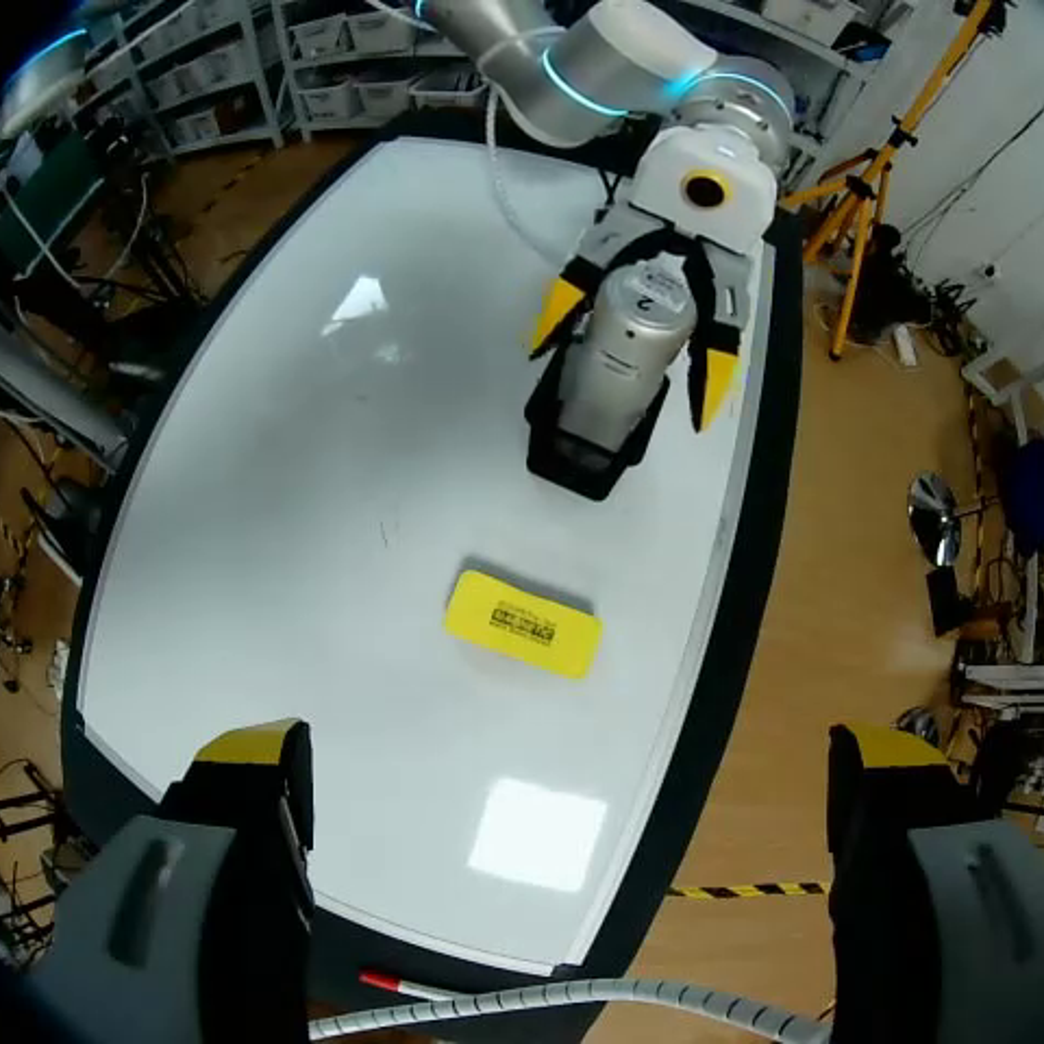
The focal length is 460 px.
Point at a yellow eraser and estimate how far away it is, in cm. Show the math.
Position in the image: (494, 614)
Endpoints: (453, 598), (595, 652)
Size in pixels = sqrt((595 - 453)**2 + (652 - 598)**2) = 152 px
Actual size ~ 10.8 cm
Depth = focal length * actual size / size in pixels = 460 * 10.8 / 152 = 32.7 cm
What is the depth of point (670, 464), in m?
0.389
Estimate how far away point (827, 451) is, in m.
1.357
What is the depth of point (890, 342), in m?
1.551
